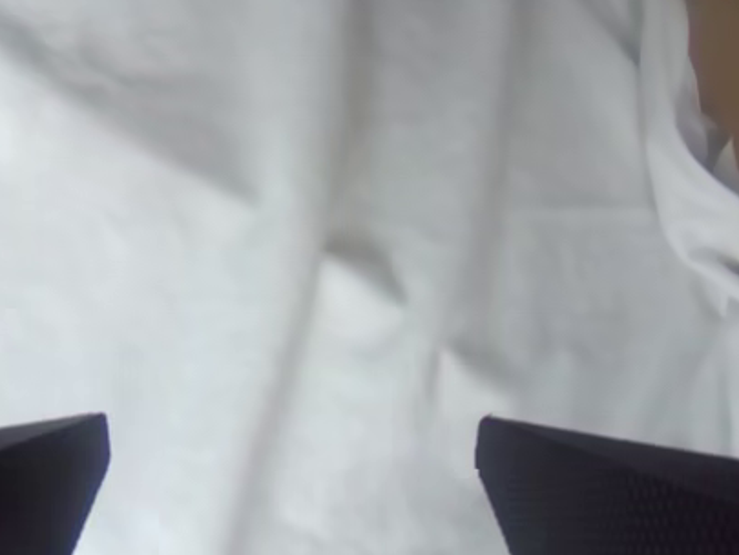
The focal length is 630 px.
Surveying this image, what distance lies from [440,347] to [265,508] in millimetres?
93

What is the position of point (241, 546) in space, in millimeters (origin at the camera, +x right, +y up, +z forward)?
(-43, -95, 204)

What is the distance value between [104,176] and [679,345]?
0.975 ft

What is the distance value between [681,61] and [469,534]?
0.265 m

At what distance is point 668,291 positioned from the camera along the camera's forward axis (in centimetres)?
32.0

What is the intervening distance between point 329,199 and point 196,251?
0.056 meters

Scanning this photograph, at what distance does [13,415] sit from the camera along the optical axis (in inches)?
7.06

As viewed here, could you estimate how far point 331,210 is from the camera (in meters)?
0.240

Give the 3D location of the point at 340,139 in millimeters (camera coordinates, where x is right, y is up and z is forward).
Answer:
(-11, 55, 248)

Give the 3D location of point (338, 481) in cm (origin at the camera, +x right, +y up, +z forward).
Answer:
(-1.0, -7.5, 22.3)

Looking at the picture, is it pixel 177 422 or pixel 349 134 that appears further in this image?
pixel 349 134

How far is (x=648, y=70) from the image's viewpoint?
1.021ft

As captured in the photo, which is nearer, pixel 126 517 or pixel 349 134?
pixel 126 517

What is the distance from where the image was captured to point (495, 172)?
279mm

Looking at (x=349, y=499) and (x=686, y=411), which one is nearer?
(x=349, y=499)

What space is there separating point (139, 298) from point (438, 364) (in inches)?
4.66

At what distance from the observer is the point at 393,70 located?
26.5 cm

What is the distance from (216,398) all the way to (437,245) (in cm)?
10.9

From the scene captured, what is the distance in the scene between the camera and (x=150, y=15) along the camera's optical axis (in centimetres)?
22.2

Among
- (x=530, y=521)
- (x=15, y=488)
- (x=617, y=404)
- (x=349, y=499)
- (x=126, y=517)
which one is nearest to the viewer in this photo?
(x=15, y=488)

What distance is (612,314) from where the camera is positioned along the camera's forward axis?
0.972 ft

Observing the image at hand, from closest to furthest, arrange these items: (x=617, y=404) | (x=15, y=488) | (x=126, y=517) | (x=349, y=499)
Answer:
(x=15, y=488) < (x=126, y=517) < (x=349, y=499) < (x=617, y=404)

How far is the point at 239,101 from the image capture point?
232mm
